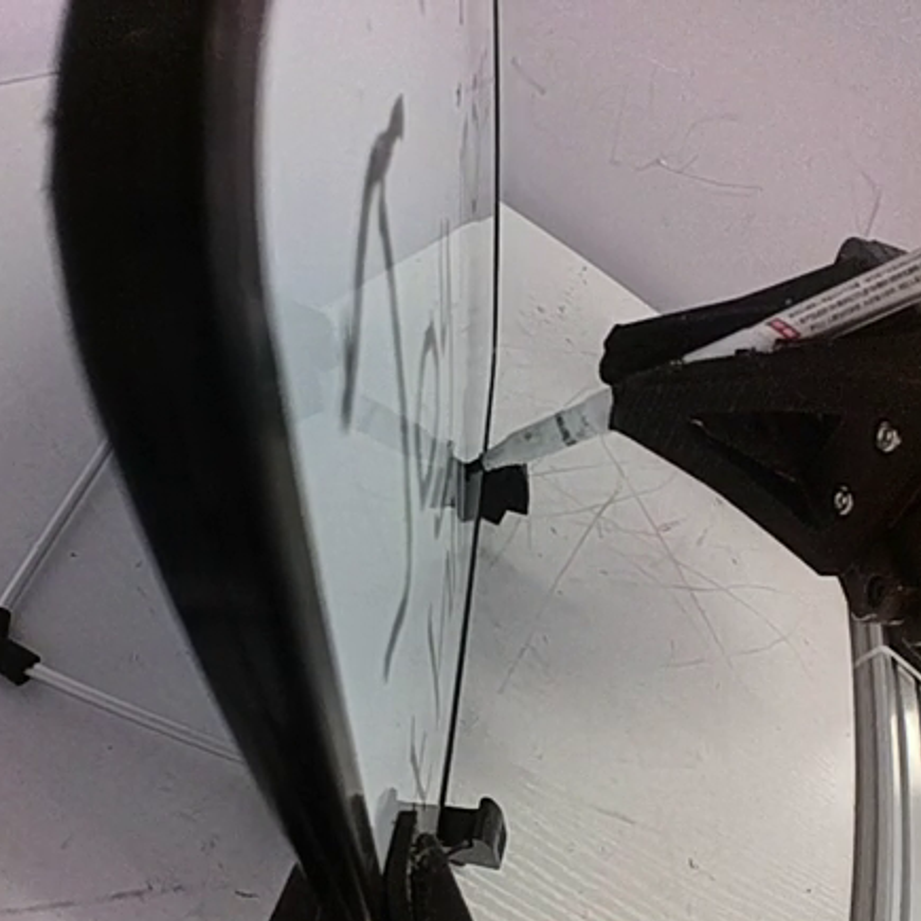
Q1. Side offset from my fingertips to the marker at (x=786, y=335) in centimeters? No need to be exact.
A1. right: 9 cm

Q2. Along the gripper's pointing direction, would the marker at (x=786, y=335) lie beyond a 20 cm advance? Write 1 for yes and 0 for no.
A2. 0

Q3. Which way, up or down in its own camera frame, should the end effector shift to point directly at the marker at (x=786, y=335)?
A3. up

